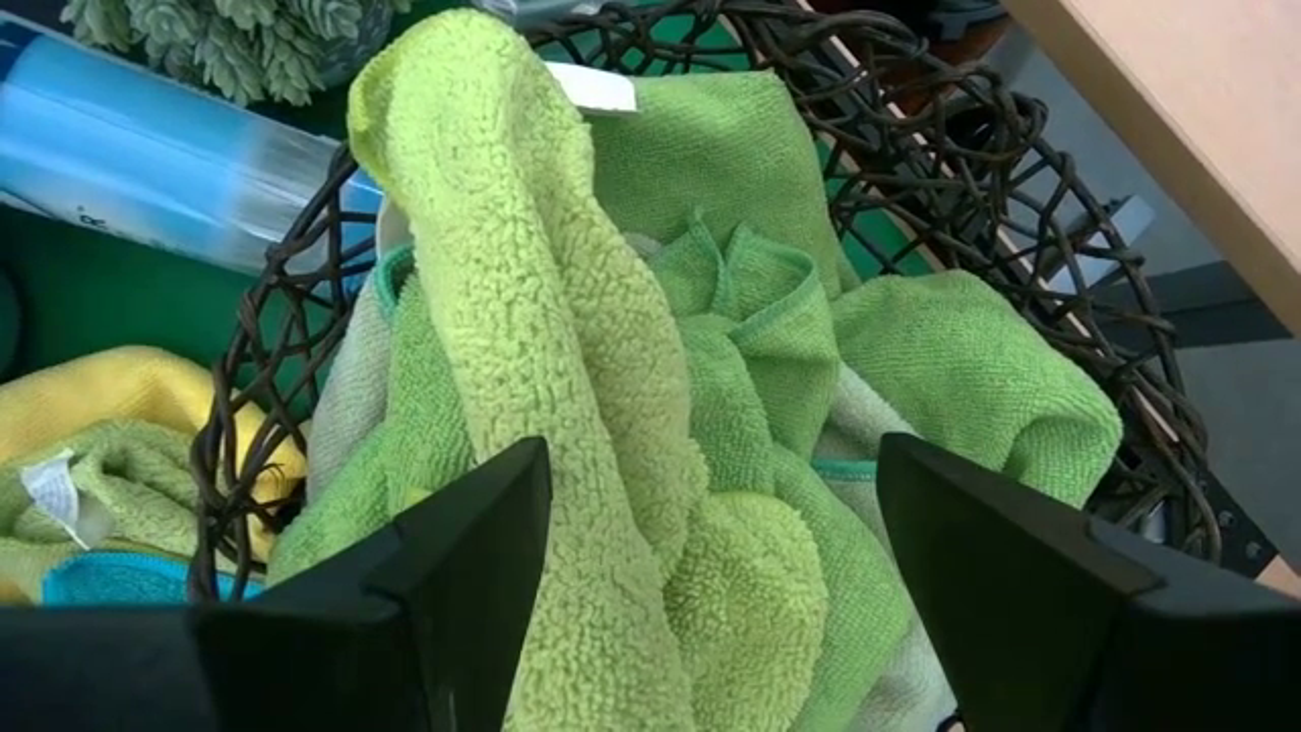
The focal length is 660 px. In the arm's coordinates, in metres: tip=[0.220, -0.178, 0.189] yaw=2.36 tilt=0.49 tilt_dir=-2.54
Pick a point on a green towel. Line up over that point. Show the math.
Green towel: pixel (129, 466)
Where the gripper would land: (678, 469)
Error right in the image ≈ -0.187 m
Error up in the image ≈ -0.004 m
Image right, in the arm's axes = (cos(yaw), sin(yaw)) = (cos(2.36), sin(2.36)) = (-0.710, 0.704)
Image up, in the arm's axes = (-sin(yaw), cos(yaw)) = (-0.704, -0.710)
Move = error right · image right + error up · image up = -0.187 · (-0.710, 0.704) + (-0.004) · (-0.704, -0.710) = (0.136, -0.129) m
New position = tip + move = (0.220, -0.178) + (0.136, -0.129) = (0.356, -0.307) m
Length of the move = √(0.136² + (-0.129)²) = 0.187 m
Lined up to begin with (within 0.02 m)? 0.187 ≥ 0.02, so no
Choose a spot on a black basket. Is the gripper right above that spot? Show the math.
Black basket: pixel (950, 165)
Where the gripper would land: (678, 469)
Error right in the image ≈ 0.121 m
Error up in the image ≈ 0.114 m
Image right, in the arm's axes = (cos(yaw), sin(yaw)) = (cos(2.36), sin(2.36)) = (-0.710, 0.704)
Image up, in the arm's axes = (-sin(yaw), cos(yaw)) = (-0.704, -0.710)
Move = error right · image right + error up · image up = 0.121 · (-0.710, 0.704) + 0.114 · (-0.704, -0.710) = (-0.166, 0.004) m
New position = tip + move = (0.220, -0.178) + (-0.166, 0.004) = (0.054, -0.174) m
Length of the move = √((-0.166)² + 0.004²) = 0.166 m
Lined up (within 0.02 m)? 0.166 ≥ 0.02, so no
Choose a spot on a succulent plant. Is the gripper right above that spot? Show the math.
Succulent plant: pixel (240, 47)
Where the gripper would land: (678, 469)
Error right in the image ≈ -0.139 m
Error up in the image ≈ 0.137 m
Image right, in the arm's axes = (cos(yaw), sin(yaw)) = (cos(2.36), sin(2.36)) = (-0.710, 0.704)
Image up, in the arm's axes = (-sin(yaw), cos(yaw)) = (-0.704, -0.710)
Move = error right · image right + error up · image up = -0.139 · (-0.710, 0.704) + 0.137 · (-0.704, -0.710) = (0.002, -0.195) m
New position = tip + move = (0.220, -0.178) + (0.002, -0.195) = (0.222, -0.373) m
Length of the move = √(0.002² + (-0.195)²) = 0.195 m
Lined up (within 0.02 m)? 0.195 ≥ 0.02, so no
